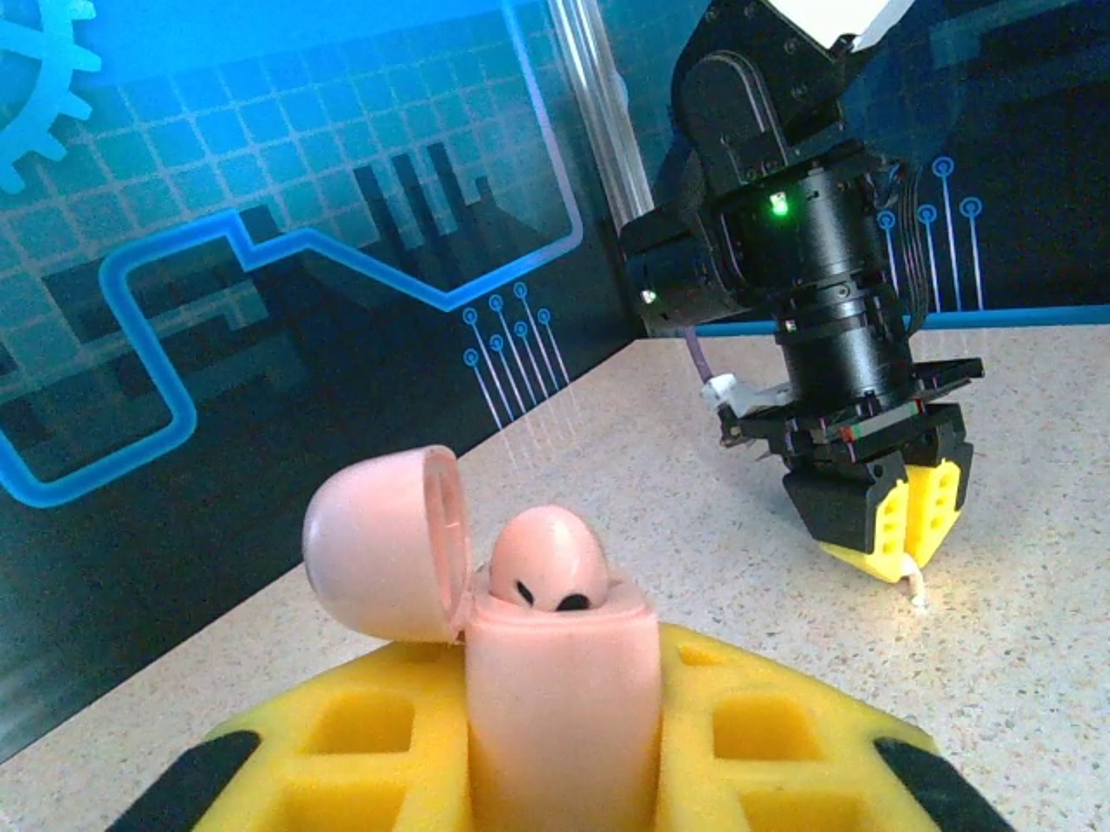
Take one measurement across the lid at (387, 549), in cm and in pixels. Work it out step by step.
Physical span ≈ 1.9 cm
Edge pixels: (377, 457), (397, 640)
Span in the image = √((397 − 377)² + (640 − 457)²) = 184 px
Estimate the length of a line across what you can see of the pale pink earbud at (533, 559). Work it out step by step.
Physical span ≈ 1.2 cm
Edge pixels: (491, 559), (604, 559)
Span in the image = 604 − 491 = 113 px
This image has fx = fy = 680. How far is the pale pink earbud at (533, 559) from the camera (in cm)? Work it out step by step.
Distance from the camera = focal length × physical span ÷ span in the image = 680 × 1.2 ÷ 113 = 7.2 cm
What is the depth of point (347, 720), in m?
0.066
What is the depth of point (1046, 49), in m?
0.504
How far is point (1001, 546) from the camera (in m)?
0.340
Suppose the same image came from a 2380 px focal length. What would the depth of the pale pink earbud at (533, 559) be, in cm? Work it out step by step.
Distance from the camera = focal length × physical span ÷ span in the image = 2380 × 1.2 ÷ 113 = 25.3 cm
